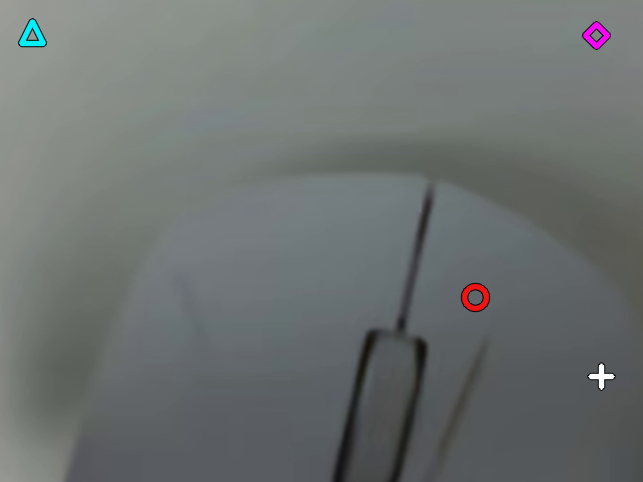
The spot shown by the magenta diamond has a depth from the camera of 5 in.
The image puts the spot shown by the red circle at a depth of 5 in.
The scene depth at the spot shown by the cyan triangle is 5 in.
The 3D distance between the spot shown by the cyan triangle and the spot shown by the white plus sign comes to 3 in.
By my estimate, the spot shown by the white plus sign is 5 in from the camera.
